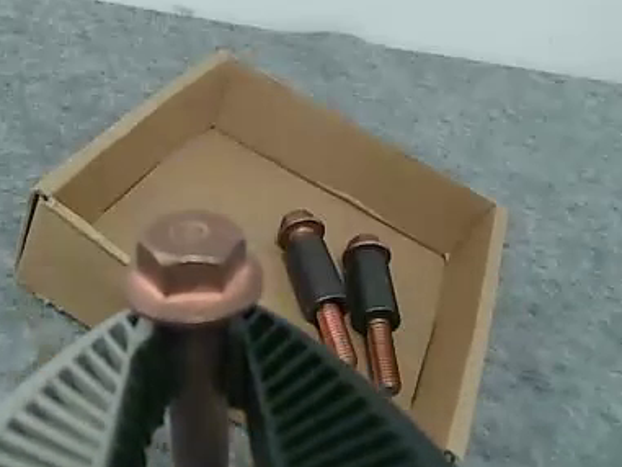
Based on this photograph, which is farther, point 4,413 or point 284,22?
point 284,22

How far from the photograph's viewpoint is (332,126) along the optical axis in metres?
0.35

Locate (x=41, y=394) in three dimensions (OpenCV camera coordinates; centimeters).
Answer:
(-3.6, 2.2, 9.8)

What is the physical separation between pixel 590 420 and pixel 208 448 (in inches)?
9.20

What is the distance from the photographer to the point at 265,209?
34.7 cm

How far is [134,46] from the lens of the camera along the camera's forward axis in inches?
15.22

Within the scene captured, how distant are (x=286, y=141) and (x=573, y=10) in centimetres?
32.7

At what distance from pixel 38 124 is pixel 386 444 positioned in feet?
0.88

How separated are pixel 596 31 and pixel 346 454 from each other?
23.37 inches

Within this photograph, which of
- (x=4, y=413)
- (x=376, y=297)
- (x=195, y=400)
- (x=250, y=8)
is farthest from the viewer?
(x=250, y=8)

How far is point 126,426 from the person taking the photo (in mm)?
96

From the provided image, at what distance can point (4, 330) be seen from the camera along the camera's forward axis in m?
0.24

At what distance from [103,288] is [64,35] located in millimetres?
185

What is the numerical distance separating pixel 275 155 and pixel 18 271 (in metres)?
0.15

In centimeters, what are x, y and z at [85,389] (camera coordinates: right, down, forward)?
(-3.1, 2.1, 9.9)

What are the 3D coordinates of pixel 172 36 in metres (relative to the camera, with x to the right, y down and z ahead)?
(-0.078, -0.110, 0.407)

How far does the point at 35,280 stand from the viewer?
254mm

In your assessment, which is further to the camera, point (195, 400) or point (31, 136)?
point (31, 136)

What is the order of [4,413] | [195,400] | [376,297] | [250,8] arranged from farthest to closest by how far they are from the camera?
[250,8] → [376,297] → [195,400] → [4,413]

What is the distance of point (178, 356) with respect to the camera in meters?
0.12

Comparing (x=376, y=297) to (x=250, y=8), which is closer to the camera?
(x=376, y=297)

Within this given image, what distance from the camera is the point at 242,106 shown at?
0.36m

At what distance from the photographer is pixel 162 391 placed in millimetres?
120
